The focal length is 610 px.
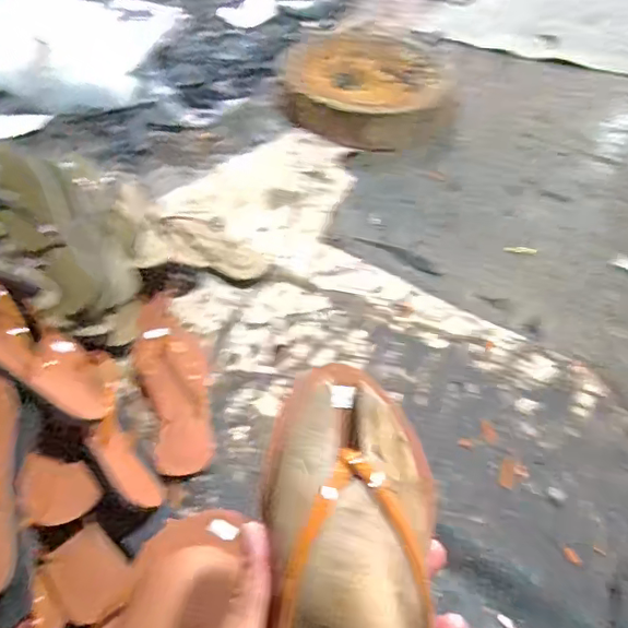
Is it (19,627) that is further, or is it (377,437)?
(19,627)

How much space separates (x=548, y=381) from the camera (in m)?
0.801

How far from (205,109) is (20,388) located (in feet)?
2.995

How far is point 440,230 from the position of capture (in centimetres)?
104.0

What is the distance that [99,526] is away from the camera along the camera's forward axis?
0.624m

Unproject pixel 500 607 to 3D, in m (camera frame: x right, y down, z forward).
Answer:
(0.191, 0.300, 0.620)

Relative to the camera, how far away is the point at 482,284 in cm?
94.4

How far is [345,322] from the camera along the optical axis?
887 millimetres

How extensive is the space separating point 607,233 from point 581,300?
17.0 cm

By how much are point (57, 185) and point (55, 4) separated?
84.6cm

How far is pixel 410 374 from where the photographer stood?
2.694ft

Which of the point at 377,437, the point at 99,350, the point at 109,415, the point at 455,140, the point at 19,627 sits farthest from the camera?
the point at 455,140

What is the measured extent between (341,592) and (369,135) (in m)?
1.085

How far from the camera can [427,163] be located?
115.6 centimetres

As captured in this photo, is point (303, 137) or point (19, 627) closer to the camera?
point (19, 627)

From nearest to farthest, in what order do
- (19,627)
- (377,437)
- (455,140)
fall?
(377,437) → (19,627) → (455,140)

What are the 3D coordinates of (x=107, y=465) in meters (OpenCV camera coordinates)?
(-0.214, 0.157, 0.628)

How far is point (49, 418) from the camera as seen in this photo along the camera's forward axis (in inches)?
24.01

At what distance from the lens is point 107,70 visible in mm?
1408

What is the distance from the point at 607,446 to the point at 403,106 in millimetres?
786

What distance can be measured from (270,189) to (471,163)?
0.393 meters

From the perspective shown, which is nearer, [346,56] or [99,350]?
[99,350]

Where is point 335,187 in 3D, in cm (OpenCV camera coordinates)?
(4.0, -23.0, 110.0)
